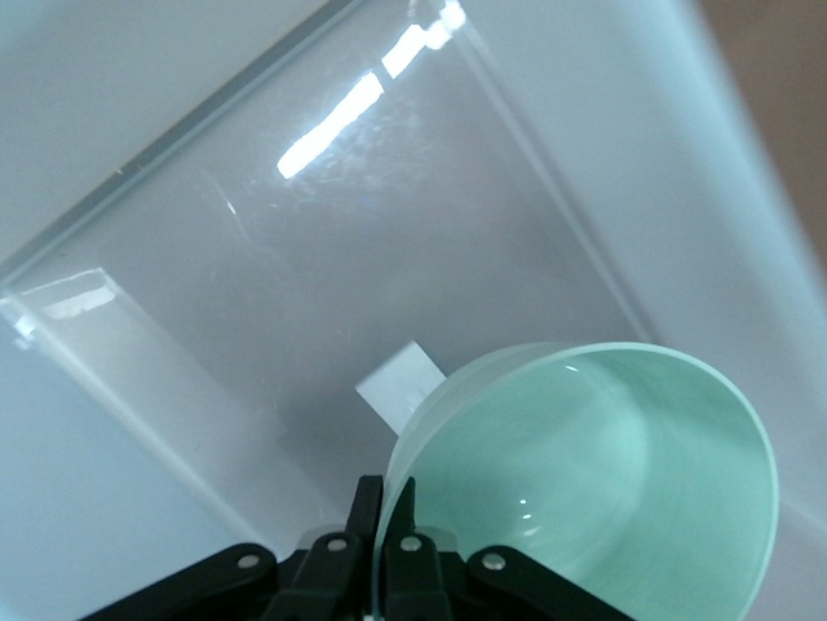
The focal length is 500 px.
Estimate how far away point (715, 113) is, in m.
0.20
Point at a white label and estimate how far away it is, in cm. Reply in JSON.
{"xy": [402, 383], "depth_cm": 22.1}
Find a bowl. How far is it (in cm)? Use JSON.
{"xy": [609, 492], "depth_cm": 19.0}
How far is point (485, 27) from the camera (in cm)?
18.7
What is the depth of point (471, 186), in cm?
20.2
